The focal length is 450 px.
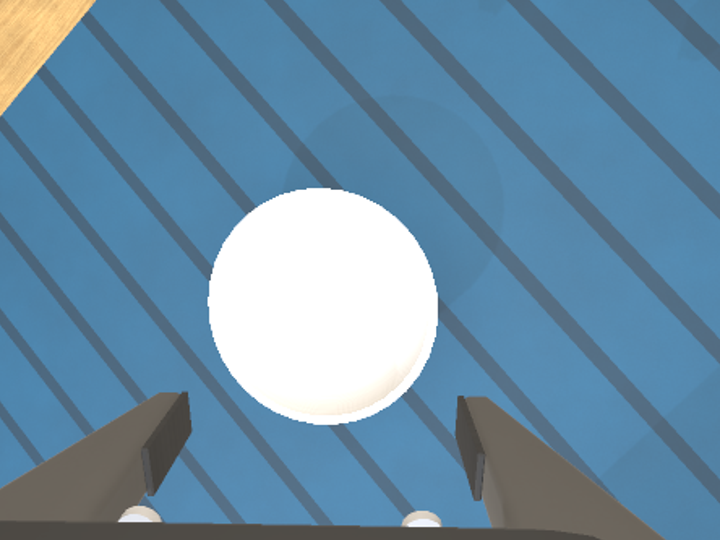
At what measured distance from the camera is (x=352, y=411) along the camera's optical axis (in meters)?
0.17

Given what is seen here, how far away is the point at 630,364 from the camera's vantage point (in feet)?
0.56

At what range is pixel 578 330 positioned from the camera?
17.5cm

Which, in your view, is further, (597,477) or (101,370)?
(101,370)

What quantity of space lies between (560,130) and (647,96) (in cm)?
3.2

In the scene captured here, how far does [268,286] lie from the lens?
189mm

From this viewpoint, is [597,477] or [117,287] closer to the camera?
[597,477]

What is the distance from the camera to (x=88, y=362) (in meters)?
0.22

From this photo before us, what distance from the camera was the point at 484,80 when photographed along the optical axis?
0.570ft

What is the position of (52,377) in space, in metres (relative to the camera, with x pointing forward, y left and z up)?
(0.223, 0.151, -0.053)

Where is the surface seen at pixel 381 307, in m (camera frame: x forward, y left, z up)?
(0.185, -0.009, -0.015)

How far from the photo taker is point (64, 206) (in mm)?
214

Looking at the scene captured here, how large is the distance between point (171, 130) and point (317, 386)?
0.427 ft

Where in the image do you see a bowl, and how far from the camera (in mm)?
[323, 305], 189 mm

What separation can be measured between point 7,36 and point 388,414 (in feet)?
4.09

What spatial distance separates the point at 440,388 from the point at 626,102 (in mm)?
131

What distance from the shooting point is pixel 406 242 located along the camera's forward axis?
0.515ft
